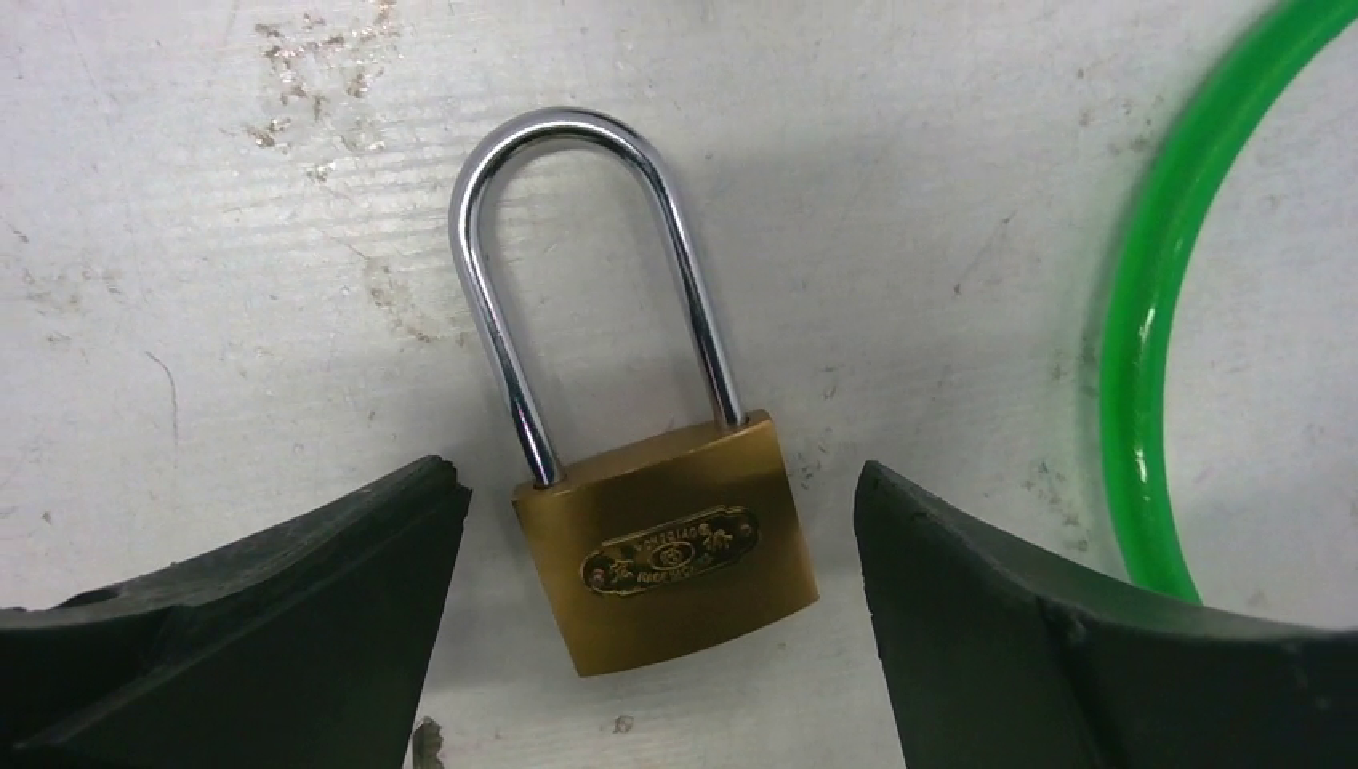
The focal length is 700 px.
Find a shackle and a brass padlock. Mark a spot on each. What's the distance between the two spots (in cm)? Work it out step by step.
Shackle: at (550, 124), depth ≈ 13.6 cm
Brass padlock: at (662, 529), depth ≈ 14.7 cm
Difference across the image ≈ 8.5 cm
Depth difference = 14.7 − 13.6 = 1.1 cm
Total distance = √(difference across the image² + depth difference²) = √(8.5² + 1.1²) = 8.6 cm
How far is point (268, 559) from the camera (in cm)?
8.8
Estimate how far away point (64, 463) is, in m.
0.14
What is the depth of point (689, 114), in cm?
13.9
